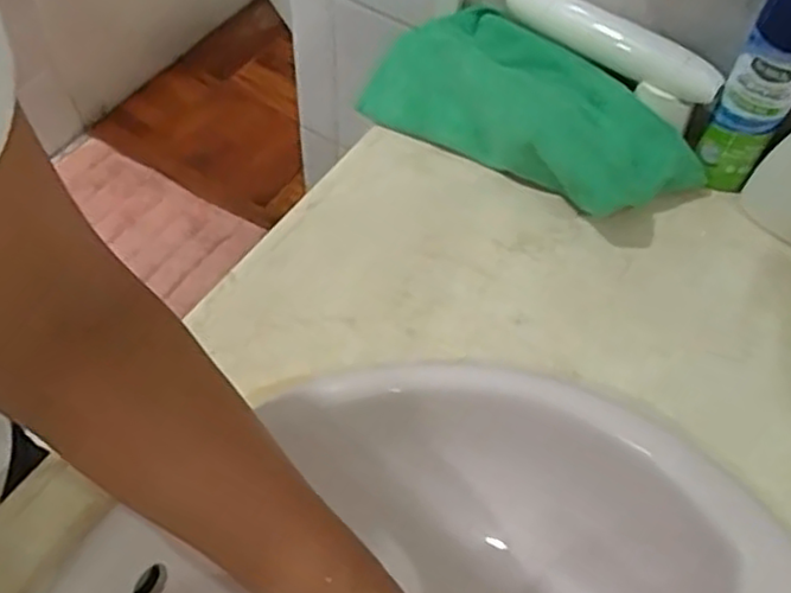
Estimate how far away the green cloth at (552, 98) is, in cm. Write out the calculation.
Edge pixels: (386, 51), (703, 186)
True size ≈ 26.9 cm
Apparent size = √((703 - 386)² + (186 - 51)²) = 345 px
Focal length ≈ 780 px
Distance = focal length · true size / apparent size = 780 · 26.9 / 345 = 60.8 cm
